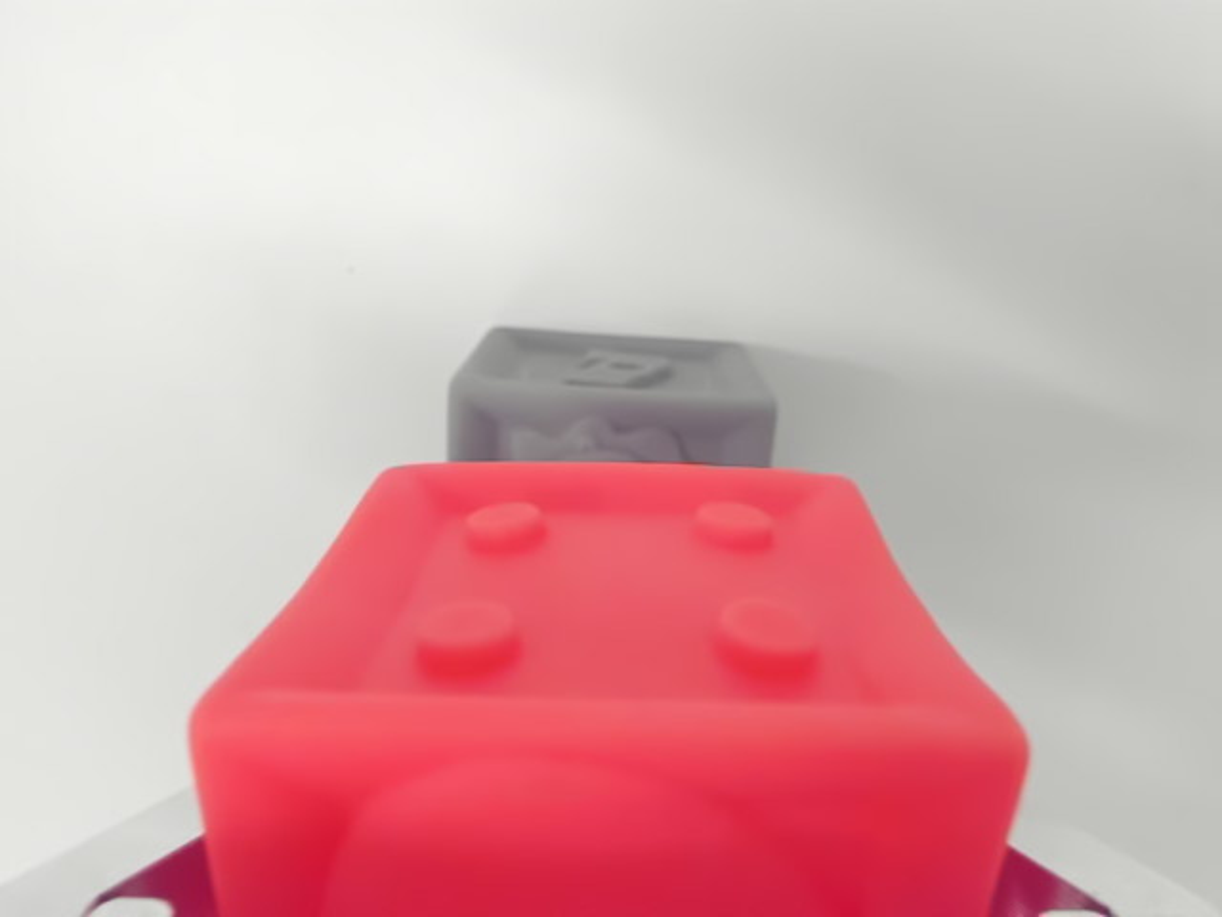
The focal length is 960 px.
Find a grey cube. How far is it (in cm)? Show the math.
Location: (537, 396)
Opposite edges: (451, 393), (774, 400)
Span in pixels = sqrt((774 - 451)^2 + (400 - 393)^2) = 323 px
Real span ≈ 5.3 cm
Depth = focal length * real span / span in pixels = 960 * 5.3 / 323 = 15.8 cm
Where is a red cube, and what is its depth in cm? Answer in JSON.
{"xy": [537, 736], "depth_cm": 6.6}
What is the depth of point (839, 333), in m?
0.206
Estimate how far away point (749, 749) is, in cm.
6.7
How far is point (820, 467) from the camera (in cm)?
21.4
